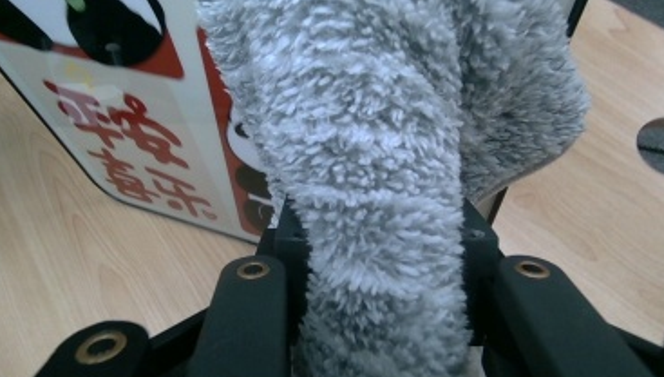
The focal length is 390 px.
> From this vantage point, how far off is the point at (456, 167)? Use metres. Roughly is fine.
around 0.08 m
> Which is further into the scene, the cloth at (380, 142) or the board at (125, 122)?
the board
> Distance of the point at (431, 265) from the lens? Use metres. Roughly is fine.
around 0.07 m
